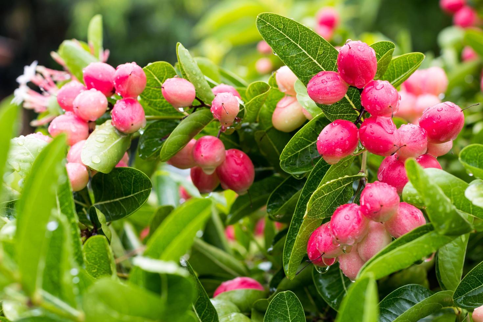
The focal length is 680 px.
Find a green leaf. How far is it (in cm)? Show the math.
Pixel: (38, 213)
Edge pixels: (26, 293), (57, 136)
Span in the image = √((57 - 26)² + (293 - 136)²) = 160 px
Real span ≈ 5.1 cm
Distance from the camera = focal length · real span / span in the image = 680 · 5.1 / 160 = 21.7 cm
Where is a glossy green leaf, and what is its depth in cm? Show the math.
Pixel: (120, 192)
Edge pixels: (93, 204), (150, 180)
Span in the image = √((150 - 93)² + (204 - 180)²) = 62 px
Real span ≈ 2.8 cm
Distance from the camera = focal length · real span / span in the image = 680 · 2.8 / 62 = 30.7 cm
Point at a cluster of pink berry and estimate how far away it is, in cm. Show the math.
Pixel: (95, 107)
Edge pixels: (65, 165), (128, 63)
Span in the image = √((128 - 65)² + (165 - 63)²) = 120 px
Real span ≈ 5.4 cm
Distance from the camera = focal length · real span / span in the image = 680 · 5.4 / 120 = 30.6 cm
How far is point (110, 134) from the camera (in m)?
0.306
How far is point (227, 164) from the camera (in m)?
0.318
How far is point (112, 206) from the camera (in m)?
0.311
